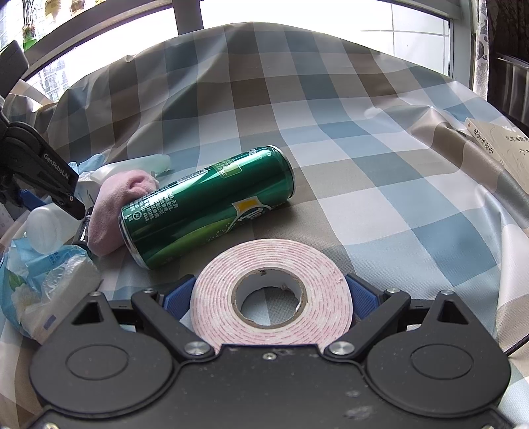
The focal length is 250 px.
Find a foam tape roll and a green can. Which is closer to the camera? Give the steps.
Foam tape roll: at (248, 267), depth: about 14.1 cm
Green can: at (190, 212), depth: about 16.8 cm
Comparison: 14.1 < 16.8
Closer to the camera: foam tape roll
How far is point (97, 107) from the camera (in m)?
0.36
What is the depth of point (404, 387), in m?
0.04
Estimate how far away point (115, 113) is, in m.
0.37
